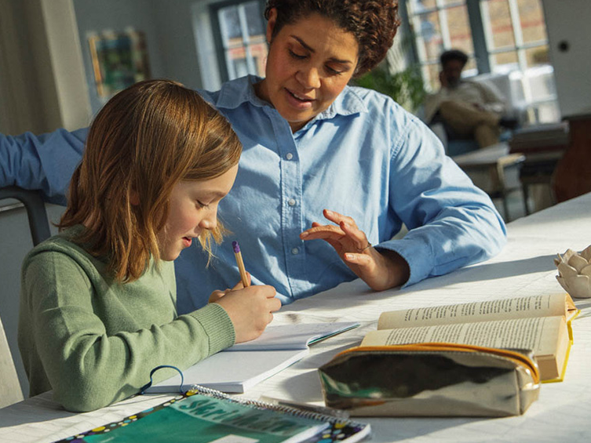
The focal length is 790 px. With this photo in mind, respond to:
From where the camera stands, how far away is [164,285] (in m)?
1.23

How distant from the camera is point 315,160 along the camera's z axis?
1.62m

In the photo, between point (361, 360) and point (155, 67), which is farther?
point (155, 67)

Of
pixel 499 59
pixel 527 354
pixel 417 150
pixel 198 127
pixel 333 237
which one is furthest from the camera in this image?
pixel 499 59

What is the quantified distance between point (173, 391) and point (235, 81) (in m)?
0.86

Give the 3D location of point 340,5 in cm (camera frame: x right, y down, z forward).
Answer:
(8, -40, 146)

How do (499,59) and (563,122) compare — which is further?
(499,59)

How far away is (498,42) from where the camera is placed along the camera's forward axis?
27.1 ft

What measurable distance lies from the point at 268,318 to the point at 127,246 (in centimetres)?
22

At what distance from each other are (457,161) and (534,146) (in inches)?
25.6

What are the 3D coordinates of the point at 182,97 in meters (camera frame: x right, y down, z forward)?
(-0.16, -0.18, 1.13)

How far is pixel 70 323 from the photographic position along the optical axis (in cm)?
95

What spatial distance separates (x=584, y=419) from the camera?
73cm

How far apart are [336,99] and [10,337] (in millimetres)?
1103

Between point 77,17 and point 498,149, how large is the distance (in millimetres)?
4920

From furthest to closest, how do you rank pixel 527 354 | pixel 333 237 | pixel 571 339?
1. pixel 333 237
2. pixel 571 339
3. pixel 527 354

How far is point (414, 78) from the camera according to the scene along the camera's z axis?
24.0 ft

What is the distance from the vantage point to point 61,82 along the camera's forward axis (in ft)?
16.3

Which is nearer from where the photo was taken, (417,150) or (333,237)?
(333,237)

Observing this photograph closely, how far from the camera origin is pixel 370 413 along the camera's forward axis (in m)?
0.79

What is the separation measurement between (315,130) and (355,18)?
0.27 metres

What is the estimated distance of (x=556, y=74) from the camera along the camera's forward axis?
765 cm

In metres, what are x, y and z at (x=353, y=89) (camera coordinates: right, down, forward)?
(0.12, -0.28, 1.70)
